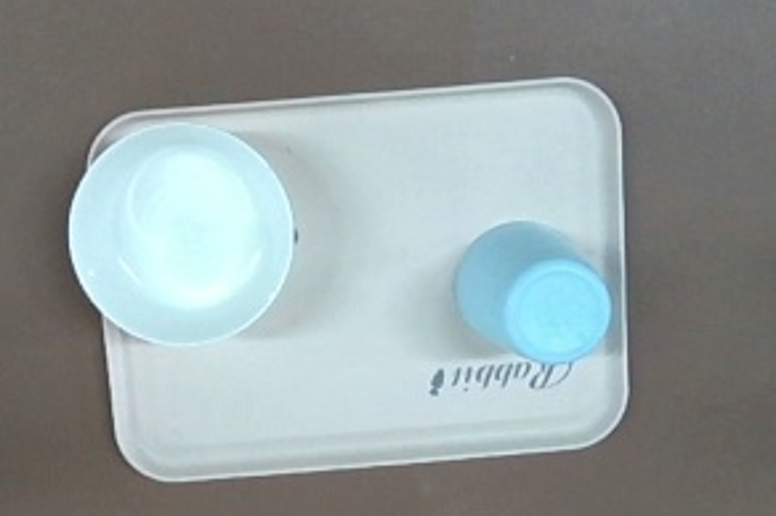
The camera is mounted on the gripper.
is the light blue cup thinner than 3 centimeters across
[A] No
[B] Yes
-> A
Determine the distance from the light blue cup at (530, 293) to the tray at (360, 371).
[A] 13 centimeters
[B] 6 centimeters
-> A
